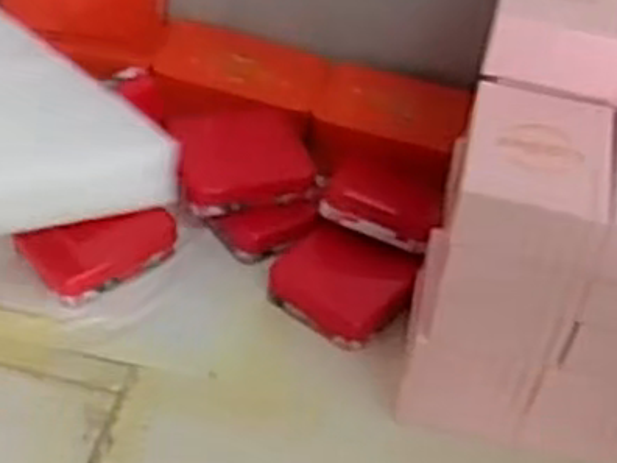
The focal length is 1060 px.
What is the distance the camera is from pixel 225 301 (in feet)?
2.07

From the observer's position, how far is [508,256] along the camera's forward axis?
49.4 centimetres

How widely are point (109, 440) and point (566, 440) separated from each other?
245mm

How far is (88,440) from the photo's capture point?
1.805 ft

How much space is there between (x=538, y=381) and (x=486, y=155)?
0.13 metres

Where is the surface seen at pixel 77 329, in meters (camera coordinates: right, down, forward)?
(-0.134, 0.057, 0.604)

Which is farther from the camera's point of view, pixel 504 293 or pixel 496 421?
pixel 496 421

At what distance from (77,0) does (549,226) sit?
0.36 m

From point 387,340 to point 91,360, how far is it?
0.17m

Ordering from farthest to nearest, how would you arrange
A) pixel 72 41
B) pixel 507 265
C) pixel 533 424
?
1. pixel 72 41
2. pixel 533 424
3. pixel 507 265

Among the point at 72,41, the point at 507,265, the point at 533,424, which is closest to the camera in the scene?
the point at 507,265

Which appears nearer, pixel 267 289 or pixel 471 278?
pixel 471 278

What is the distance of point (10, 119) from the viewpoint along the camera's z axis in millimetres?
498

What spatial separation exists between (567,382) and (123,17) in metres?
0.37

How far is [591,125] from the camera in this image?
0.52 metres

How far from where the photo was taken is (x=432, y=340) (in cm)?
53.4

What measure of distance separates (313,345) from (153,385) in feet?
0.32

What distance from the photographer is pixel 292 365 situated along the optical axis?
1.968 ft

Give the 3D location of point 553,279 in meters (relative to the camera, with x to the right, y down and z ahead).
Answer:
(0.114, 0.023, 0.498)

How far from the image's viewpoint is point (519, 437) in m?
0.57

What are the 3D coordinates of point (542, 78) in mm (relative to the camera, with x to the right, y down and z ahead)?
(115, -75, 531)

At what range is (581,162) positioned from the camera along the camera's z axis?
0.49 metres

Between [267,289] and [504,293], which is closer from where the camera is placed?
[504,293]
